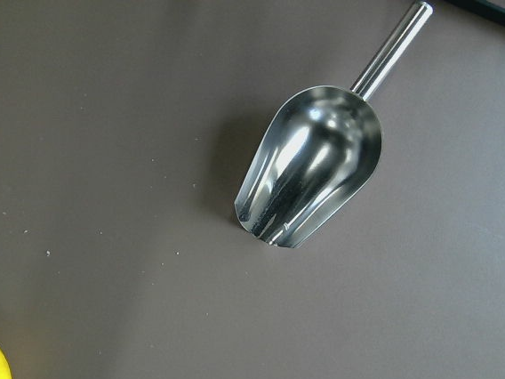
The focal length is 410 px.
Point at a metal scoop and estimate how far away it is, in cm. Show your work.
Location: (318, 151)
Edge pixels: (294, 96), (380, 139)
Apparent span = √((380 - 294)² + (139 - 96)²) = 96 px
True span ≈ 8.1 cm
Distance = focal length × true span / apparent span = 410 × 8.1 / 96 = 34.6 cm
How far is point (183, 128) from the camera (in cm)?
37.3
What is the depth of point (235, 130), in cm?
37.7
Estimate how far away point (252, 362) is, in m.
0.376
